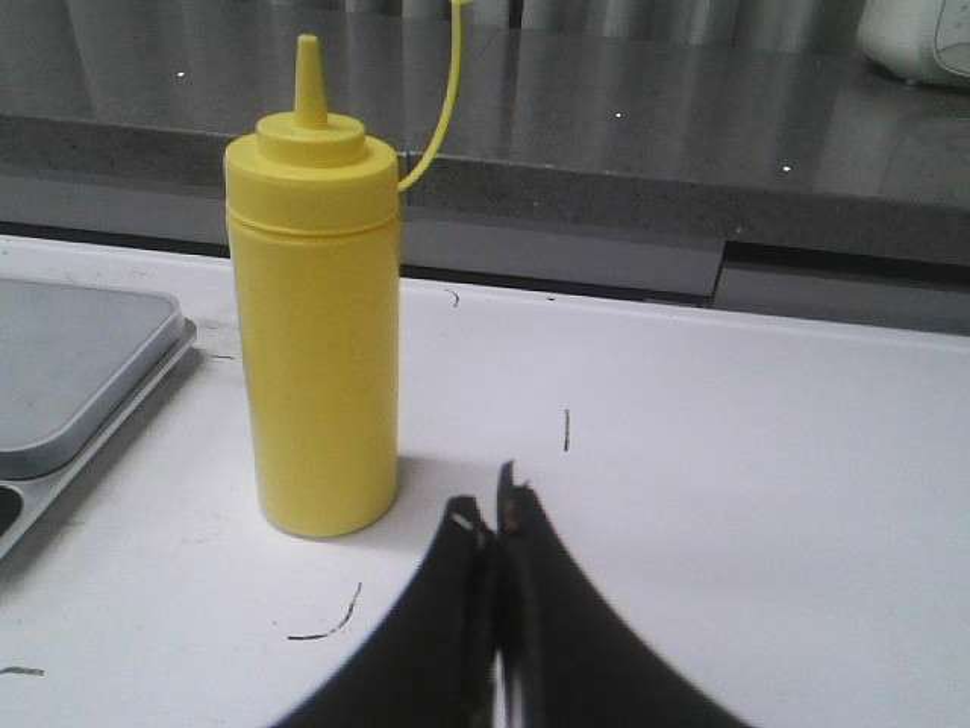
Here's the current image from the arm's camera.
In this picture, how far from the camera is the bottle, in mm? No need to be exact.
Answer:
246 mm
To grasp the bottle, what opening width is needed, in mm? No need to be exact.
Answer:
59 mm
How far is the scale from me, looking through this camera, in mm? No need to be exact.
Answer:
379 mm
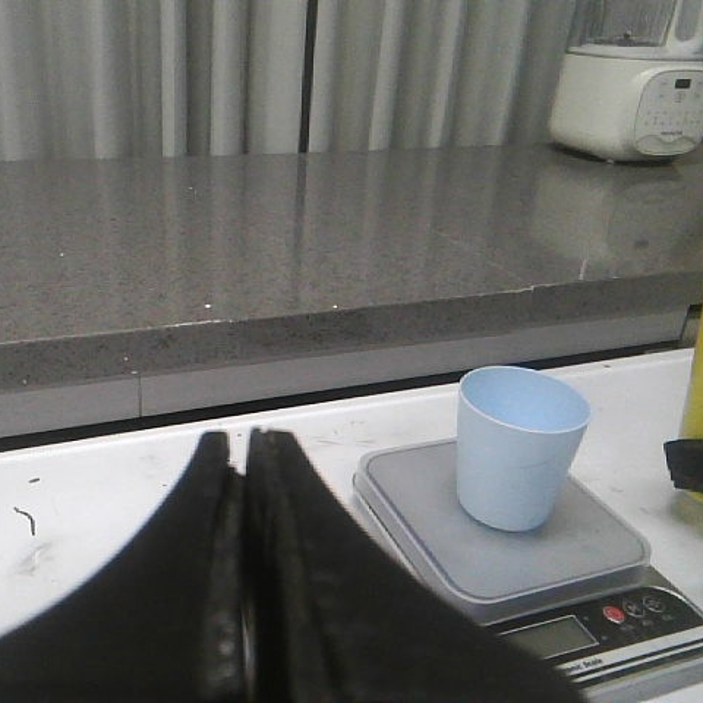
In this picture, how far from the camera is the cup, in mm? No need to be exact.
Answer:
454 mm
How far is the white blender from me, looking through this camera, in mm? No need to be exact.
Answer:
1126 mm
